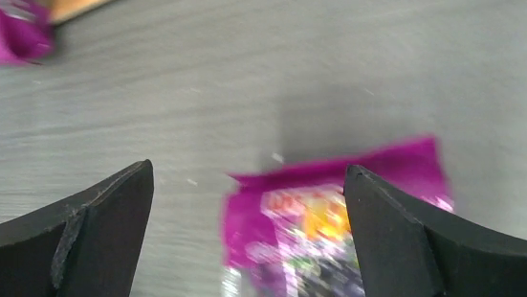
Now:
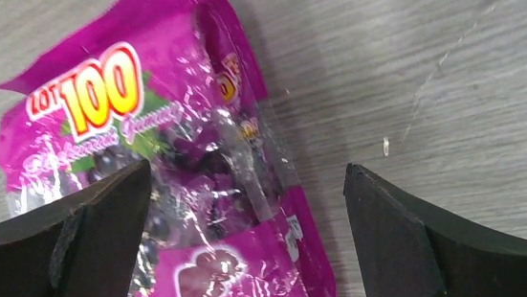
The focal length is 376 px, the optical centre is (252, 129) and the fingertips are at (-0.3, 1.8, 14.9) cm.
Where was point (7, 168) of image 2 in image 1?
[228, 245]
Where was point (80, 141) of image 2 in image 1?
[307, 245]
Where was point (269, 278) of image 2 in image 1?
out of view
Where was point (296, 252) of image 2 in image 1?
out of view
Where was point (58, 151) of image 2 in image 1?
[282, 247]
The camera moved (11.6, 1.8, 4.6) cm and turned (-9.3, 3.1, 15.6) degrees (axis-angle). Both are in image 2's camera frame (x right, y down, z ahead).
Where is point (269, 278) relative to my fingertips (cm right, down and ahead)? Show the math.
Same point in image 1: out of view, so can't triangulate
Depth by eye ≈ 15.3 cm
Right of the camera = (x − centre x) × depth ÷ focal length = (269 − 252) × 15.3 ÷ 376 = 0.7 cm
Down from the camera = (y − centre y) × depth ÷ focal length = (278 − 129) × 15.3 ÷ 376 = 6.1 cm
From the fingertips = (right, down, depth) − fingertips = (0.7, 6.1, 15.3) − (-0.3, 1.8, 14.9) = (1.0, 4.3, 0.4) cm
Would the fingertips close on that exact spot? no
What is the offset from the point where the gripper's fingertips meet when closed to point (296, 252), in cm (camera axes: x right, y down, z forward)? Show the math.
Same point in image 1: out of view, so can't triangulate
Depth by eye ≈ 16.0 cm
Right of the camera = (x − centre x) × depth ÷ focal length = (296 − 252) × 16.0 ÷ 376 = 1.9 cm
Down from the camera = (y − centre y) × depth ÷ focal length = (252 − 129) × 16.0 ÷ 376 = 5.2 cm
From the fingertips = (right, down, depth) − fingertips = (1.9, 5.2, 16.0) − (-0.3, 1.8, 14.9) = (2.2, 3.4, 1.1) cm
Would the fingertips close on that exact spot? no
